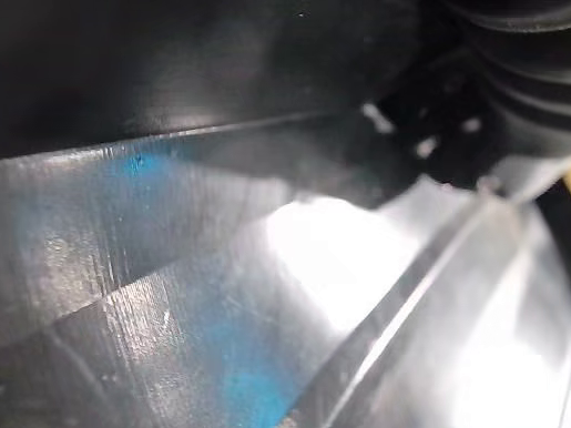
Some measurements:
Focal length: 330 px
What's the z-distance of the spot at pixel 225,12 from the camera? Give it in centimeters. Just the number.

5.4

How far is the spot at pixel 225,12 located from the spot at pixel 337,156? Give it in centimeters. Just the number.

7.2

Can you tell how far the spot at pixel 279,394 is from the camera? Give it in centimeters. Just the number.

7.5

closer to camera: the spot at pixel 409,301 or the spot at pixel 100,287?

spot at pixel 100,287

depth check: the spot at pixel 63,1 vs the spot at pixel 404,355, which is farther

spot at pixel 404,355

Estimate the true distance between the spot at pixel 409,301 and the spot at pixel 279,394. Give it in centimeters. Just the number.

5.7

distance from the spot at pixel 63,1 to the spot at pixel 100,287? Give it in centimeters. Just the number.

4.5

